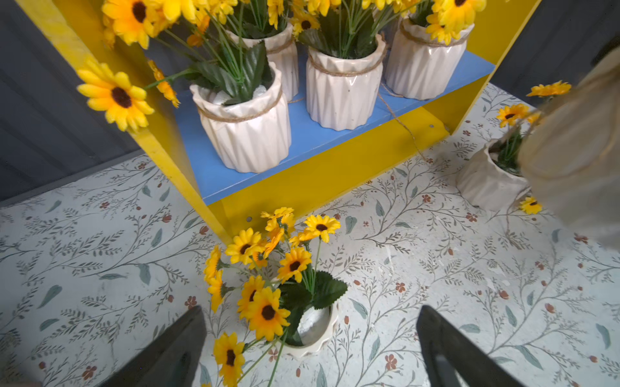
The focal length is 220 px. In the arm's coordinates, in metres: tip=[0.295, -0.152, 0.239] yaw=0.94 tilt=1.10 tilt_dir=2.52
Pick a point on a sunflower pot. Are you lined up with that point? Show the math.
Sunflower pot: pixel (343, 82)
Where the gripper would land if it went straight down: (313, 342)
Offset right in the image: about 0.035 m
Offset up in the image: about 0.210 m
Image right, in the arm's axes = (cos(yaw), sin(yaw)) = (cos(0.94), sin(0.94)) = (0.590, 0.808)
Image up, in the arm's axes = (-sin(yaw), cos(yaw)) = (-0.808, 0.590)
Move = offset right * image right + offset up * image up = 0.035 * (0.590, 0.808) + 0.210 * (-0.808, 0.590) = (-0.149, 0.152) m
Target = tip + move = (0.295, -0.152) + (-0.149, 0.152) = (0.146, 0.000) m
Distance to move = sqrt((-0.149)^2 + 0.152^2) = 0.213 m
Lined up (within 0.02 m)? 0.213 >= 0.02, so no
